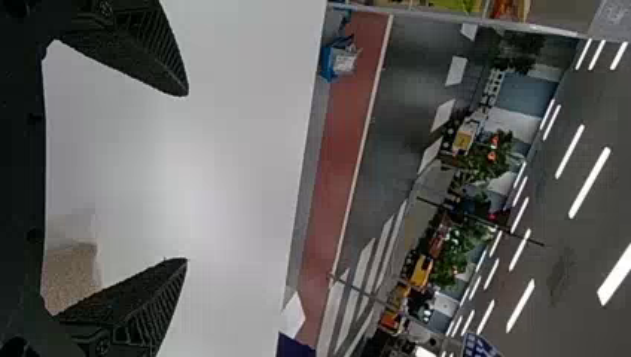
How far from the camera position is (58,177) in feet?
0.85

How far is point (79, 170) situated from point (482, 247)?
37.073 ft

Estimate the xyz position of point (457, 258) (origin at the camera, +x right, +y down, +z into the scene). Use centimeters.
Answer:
(433.1, 247.7, 979.9)

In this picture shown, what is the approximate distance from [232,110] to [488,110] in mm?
11667

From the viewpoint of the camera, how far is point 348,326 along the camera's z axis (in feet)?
18.36

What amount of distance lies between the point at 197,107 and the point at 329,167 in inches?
114.18

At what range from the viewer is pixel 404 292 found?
841.8cm

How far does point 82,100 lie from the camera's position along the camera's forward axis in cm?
25.5

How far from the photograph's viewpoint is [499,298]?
7.33 meters

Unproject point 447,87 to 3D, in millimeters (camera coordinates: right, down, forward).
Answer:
(2599, -1783, 6347)

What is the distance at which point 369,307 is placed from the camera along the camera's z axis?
21.978ft

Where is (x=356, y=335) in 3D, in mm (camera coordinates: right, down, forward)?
(835, 3256, 6590)

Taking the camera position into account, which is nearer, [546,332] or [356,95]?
[356,95]

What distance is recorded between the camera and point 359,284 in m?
5.29

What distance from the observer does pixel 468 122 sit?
29.304ft

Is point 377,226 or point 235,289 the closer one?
point 235,289

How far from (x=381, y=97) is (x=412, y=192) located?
12.034 ft

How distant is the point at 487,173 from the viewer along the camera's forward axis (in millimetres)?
8761

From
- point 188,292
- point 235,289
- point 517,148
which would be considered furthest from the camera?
point 517,148

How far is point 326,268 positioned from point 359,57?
90.01 inches

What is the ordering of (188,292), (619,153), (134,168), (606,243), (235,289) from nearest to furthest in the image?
(134,168) → (188,292) → (235,289) → (606,243) → (619,153)

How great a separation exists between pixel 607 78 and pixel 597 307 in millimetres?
5194
